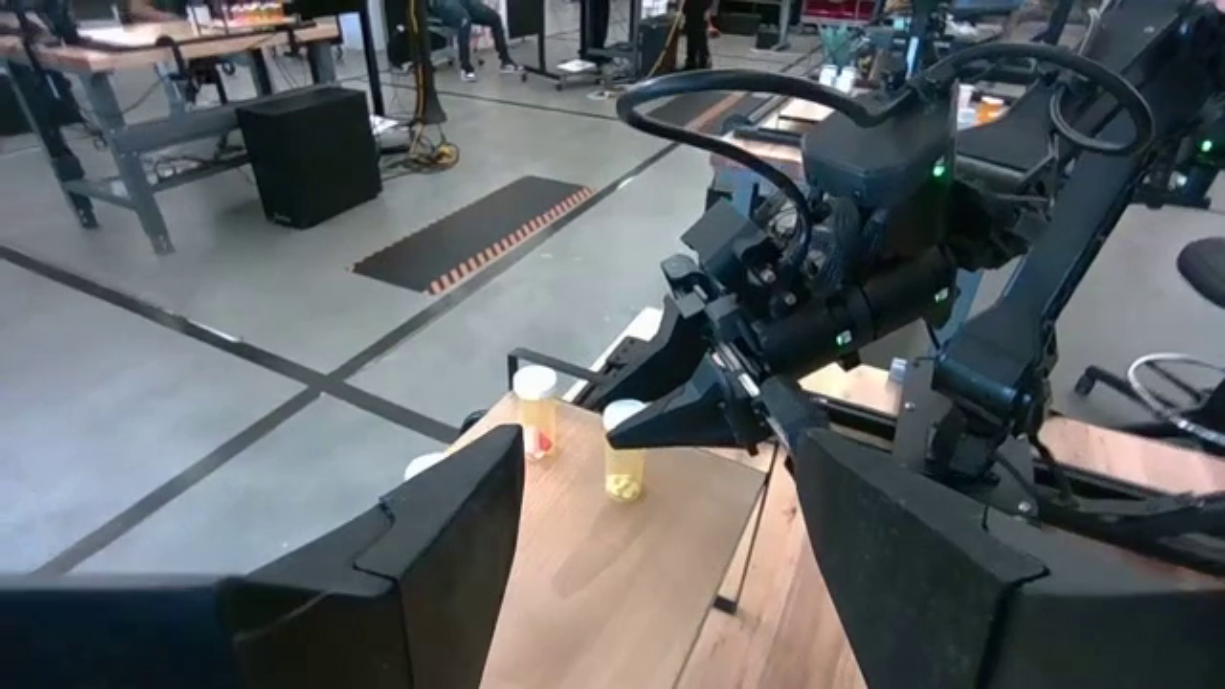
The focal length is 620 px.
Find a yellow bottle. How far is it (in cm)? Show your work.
Position in the image: (533, 383)
Endpoints: (534, 366), (534, 460)
Apparent span = 460 − 366 = 94 px
True span ≈ 6.3 cm
Distance = focal length × true span / apparent span = 620 × 6.3 / 94 = 41.6 cm
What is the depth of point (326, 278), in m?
2.731
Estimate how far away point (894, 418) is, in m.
0.648
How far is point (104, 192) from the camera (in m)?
2.949
